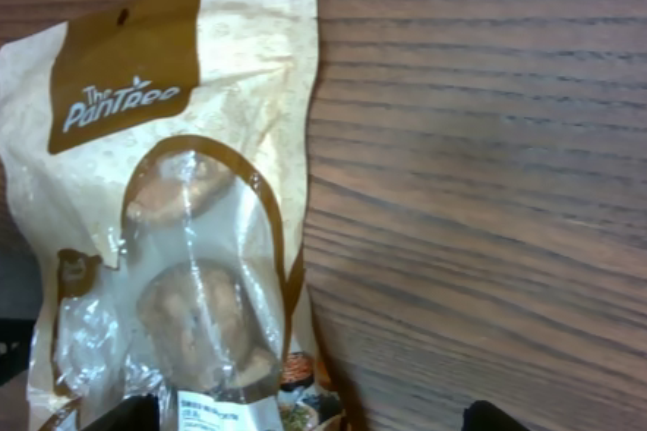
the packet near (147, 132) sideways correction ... 6.3 centimeters left
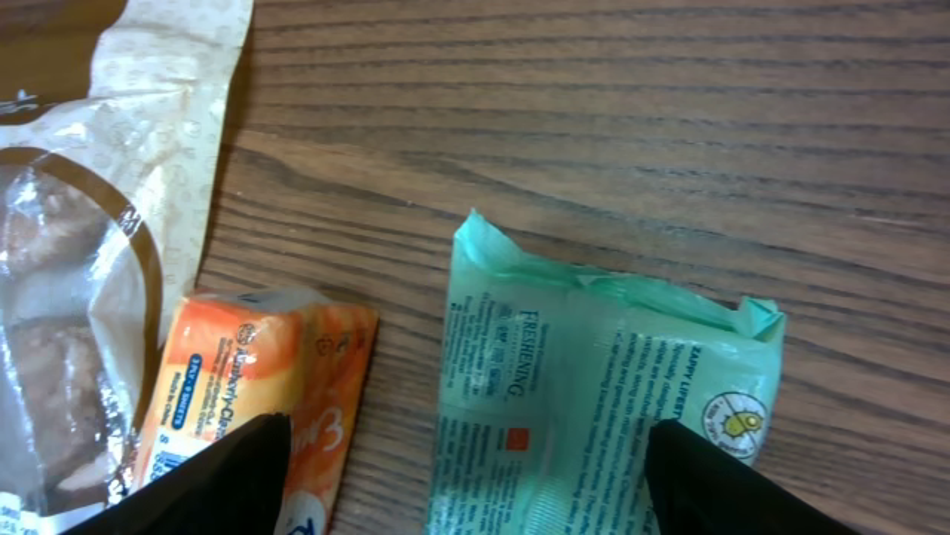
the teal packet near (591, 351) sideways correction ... 2.6 centimeters right
